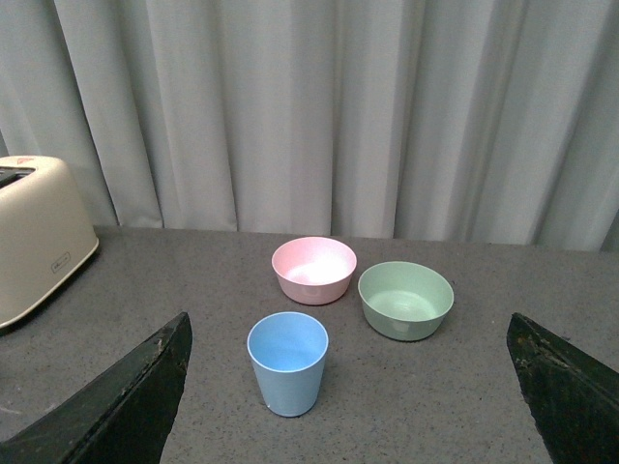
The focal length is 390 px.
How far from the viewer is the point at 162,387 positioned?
8.3 cm

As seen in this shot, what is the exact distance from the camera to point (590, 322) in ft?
1.660

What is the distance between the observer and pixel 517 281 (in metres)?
0.583

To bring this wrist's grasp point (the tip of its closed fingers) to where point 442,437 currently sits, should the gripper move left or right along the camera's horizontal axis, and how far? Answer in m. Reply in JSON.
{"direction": "right", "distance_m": 0.120}

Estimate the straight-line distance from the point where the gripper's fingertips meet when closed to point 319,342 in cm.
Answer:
29.8

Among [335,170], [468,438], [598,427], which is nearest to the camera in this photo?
[598,427]

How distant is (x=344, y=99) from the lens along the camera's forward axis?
0.605 meters

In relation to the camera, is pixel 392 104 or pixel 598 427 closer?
pixel 598 427

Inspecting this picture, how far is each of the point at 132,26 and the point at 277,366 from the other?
52.3 centimetres

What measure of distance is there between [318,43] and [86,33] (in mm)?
321

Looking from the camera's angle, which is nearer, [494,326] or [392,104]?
[494,326]

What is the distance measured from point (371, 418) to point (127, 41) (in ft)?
2.002

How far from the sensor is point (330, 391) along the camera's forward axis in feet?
1.354

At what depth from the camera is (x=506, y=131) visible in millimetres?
628

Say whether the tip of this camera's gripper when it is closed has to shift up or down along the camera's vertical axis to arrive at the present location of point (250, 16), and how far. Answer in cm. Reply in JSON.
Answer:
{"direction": "up", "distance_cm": 32.5}

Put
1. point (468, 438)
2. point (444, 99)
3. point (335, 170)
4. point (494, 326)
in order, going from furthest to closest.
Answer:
point (335, 170)
point (444, 99)
point (494, 326)
point (468, 438)

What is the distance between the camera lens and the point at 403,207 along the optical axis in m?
0.701

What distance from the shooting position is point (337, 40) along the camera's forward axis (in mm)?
559

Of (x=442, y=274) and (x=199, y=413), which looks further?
(x=442, y=274)

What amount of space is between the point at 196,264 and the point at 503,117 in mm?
552

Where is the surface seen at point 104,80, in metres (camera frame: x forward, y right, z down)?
(0.564, -0.303, -0.231)

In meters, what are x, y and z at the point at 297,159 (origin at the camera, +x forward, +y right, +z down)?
(0.623, -0.021, -0.124)

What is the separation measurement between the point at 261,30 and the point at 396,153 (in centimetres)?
27.0

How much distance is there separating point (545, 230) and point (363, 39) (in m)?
0.471

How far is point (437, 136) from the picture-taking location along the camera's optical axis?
0.628 m

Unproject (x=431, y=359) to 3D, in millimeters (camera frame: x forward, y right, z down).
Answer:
(451, 143, 144)

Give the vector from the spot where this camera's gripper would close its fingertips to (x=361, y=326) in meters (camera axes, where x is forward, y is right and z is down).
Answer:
(0.399, 0.058, 0.094)
